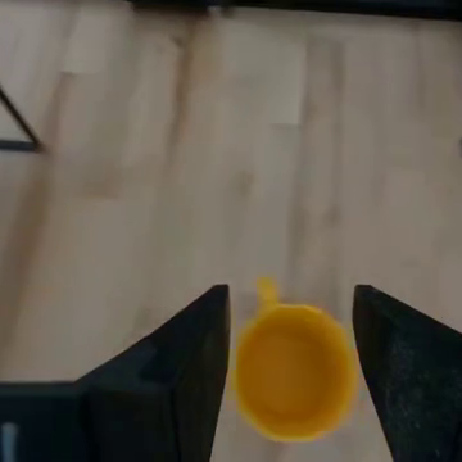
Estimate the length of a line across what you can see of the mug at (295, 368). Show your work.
True span ≈ 9.0 cm
Endpoints: (270, 438), (317, 308)
Apparent span = sqrt((317 - 270)^2 + (438 - 308)^2) = 138 px
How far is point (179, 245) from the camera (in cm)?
40.5
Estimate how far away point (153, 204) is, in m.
0.418
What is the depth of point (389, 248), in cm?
41.1
